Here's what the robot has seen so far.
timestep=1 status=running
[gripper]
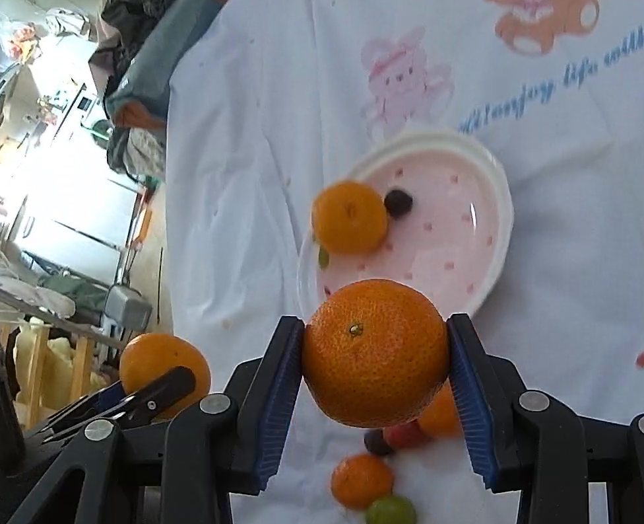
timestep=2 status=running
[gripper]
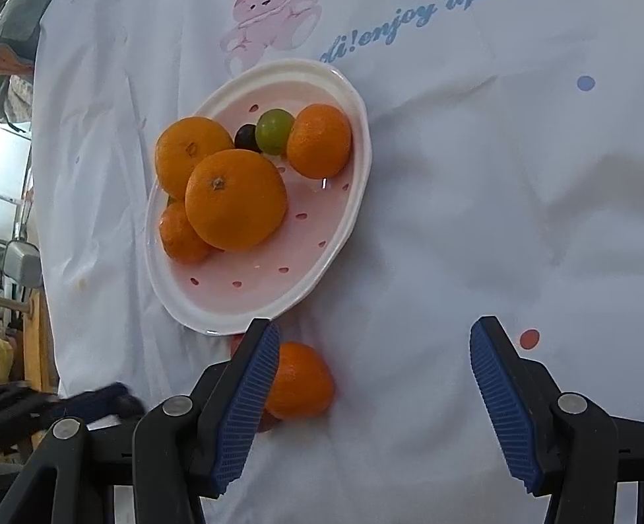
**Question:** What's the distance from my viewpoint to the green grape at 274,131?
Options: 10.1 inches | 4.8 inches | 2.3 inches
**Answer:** 10.1 inches

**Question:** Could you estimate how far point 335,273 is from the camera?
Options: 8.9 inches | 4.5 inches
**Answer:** 8.9 inches

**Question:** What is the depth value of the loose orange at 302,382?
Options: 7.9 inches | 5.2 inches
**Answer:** 7.9 inches

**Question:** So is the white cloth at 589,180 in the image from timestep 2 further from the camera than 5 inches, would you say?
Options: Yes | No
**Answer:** Yes

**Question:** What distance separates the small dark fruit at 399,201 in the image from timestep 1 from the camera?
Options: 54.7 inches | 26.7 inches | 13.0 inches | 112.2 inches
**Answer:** 13.0 inches

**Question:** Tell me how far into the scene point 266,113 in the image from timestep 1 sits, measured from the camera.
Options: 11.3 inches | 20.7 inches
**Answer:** 20.7 inches

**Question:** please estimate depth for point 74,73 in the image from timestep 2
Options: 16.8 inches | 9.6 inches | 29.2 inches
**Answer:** 16.8 inches

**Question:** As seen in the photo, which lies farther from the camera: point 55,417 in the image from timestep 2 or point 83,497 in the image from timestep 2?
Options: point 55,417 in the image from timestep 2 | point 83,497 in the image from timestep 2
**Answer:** point 55,417 in the image from timestep 2

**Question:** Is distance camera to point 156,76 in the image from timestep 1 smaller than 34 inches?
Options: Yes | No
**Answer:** Yes

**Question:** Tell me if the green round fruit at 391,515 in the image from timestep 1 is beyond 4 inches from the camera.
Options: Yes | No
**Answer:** Yes

